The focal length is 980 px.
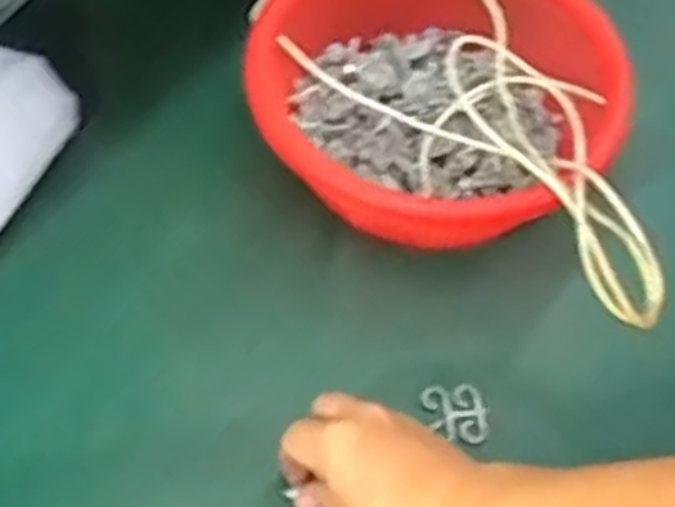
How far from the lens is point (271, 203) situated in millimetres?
599

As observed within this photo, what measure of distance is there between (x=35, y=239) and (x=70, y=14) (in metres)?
0.203

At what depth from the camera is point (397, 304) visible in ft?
1.932

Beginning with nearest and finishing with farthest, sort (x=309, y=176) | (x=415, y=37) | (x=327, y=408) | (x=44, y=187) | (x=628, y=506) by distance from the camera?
(x=628, y=506)
(x=327, y=408)
(x=309, y=176)
(x=44, y=187)
(x=415, y=37)

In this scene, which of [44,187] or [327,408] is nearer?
[327,408]

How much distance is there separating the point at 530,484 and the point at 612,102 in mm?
290

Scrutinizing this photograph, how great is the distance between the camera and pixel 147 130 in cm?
64.0

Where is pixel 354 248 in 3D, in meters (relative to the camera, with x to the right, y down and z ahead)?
(0.010, -0.003, 0.603)

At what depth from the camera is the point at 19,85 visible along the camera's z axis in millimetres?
629

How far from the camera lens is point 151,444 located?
1.722 feet

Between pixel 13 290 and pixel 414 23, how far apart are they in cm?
32.1

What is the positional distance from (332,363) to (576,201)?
165 mm

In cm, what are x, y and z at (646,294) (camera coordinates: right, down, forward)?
(14.3, 1.9, 44.8)

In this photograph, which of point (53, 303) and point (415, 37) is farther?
point (415, 37)

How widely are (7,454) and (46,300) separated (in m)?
0.091

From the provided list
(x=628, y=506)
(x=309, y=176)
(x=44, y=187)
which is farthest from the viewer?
(x=44, y=187)

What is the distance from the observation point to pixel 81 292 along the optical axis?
56.4 centimetres

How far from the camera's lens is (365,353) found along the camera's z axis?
1.862 feet

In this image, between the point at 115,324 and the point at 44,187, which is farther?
the point at 44,187

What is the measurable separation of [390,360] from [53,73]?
0.295 m

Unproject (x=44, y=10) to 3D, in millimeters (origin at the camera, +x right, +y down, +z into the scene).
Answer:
(-209, -173, 711)

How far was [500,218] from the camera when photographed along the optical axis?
528 millimetres

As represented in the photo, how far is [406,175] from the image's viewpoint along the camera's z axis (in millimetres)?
609
